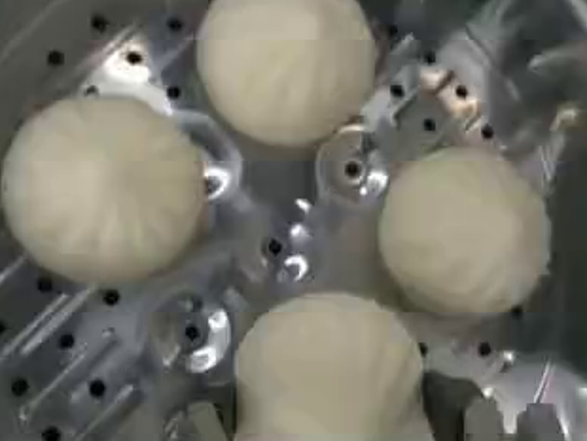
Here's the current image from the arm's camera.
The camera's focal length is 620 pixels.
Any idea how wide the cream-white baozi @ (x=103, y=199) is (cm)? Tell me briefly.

The cream-white baozi @ (x=103, y=199) measures 7.2 cm across.

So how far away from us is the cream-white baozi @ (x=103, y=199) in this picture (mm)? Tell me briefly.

The depth of the cream-white baozi @ (x=103, y=199) is 211 mm.

